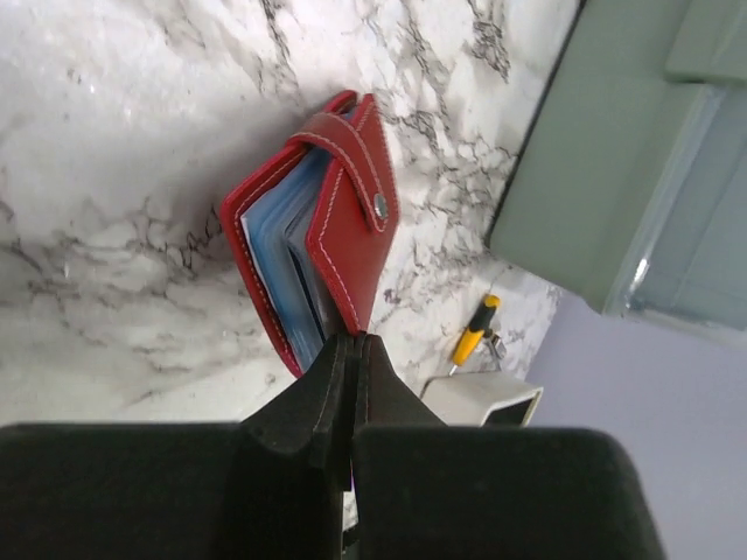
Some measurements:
how far is the red card holder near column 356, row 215 away from the gripper tips
=> 4.3 cm
